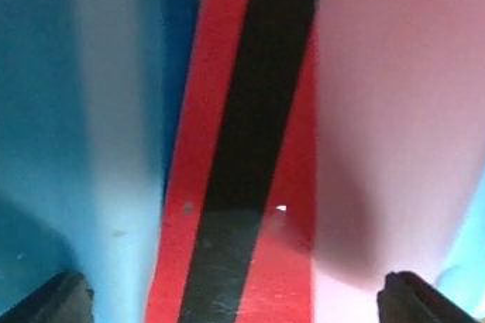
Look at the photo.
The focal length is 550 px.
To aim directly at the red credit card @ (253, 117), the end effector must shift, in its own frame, up.
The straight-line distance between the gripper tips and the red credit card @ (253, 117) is 0.034 m.
